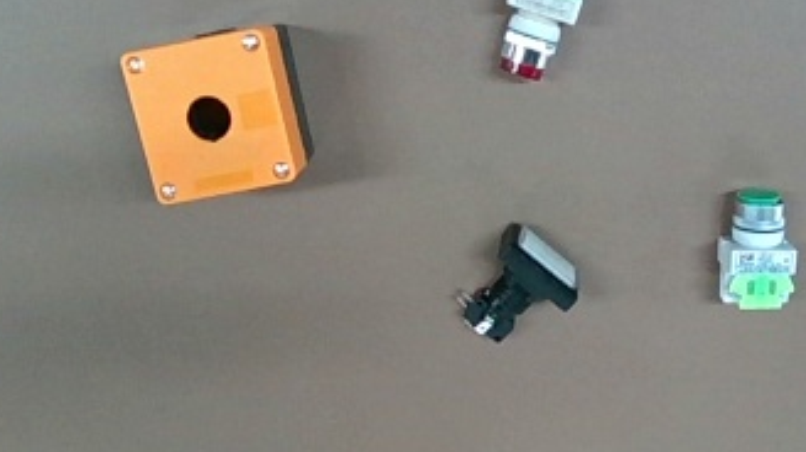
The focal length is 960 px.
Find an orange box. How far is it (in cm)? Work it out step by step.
Position in the image: (215, 97)
Edge pixels: (140, 132), (298, 98)
Apparent span = √((298 - 140)² + (132 - 98)²) = 162 px
Actual span ≈ 7.9 cm
Distance from the camera = focal length · actual span / apparent span = 960 · 7.9 / 162 = 46.8 cm
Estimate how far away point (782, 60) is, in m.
0.53
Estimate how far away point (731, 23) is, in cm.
52.1
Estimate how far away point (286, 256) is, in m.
0.55
